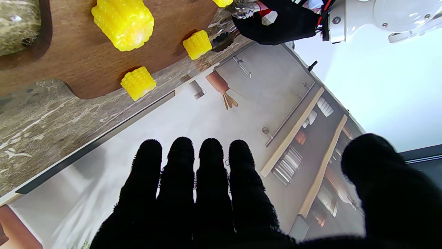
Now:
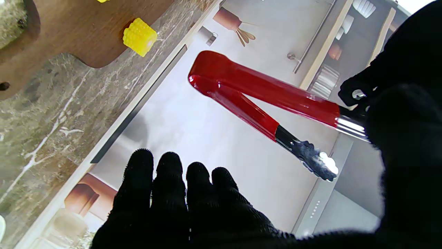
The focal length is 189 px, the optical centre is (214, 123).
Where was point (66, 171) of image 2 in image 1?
out of view
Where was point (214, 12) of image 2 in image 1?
[208, 72]
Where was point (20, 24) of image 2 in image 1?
[25, 42]
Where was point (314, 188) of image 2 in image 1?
out of view
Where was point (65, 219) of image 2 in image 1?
out of view
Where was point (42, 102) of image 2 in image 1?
[2, 119]
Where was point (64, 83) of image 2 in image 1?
[39, 105]
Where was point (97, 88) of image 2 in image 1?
[72, 116]
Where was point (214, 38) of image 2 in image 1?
[202, 94]
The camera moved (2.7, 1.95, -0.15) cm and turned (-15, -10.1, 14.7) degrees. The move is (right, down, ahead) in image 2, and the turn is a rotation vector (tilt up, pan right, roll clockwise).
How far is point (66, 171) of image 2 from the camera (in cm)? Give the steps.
Same point in image 1: out of view, so can't triangulate
Depth by eye ≈ 40.7 cm
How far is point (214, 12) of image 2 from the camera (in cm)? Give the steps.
Same point in image 1: (208, 72)
Lens distortion: small
Without the rotation = (208, 72) rotated by (15, 10.1, -14.7) degrees = (221, 13)
Parallax in x = 221 - 214 = 7 px, too small to triangulate
Depth by eye ≈ 71.2 cm
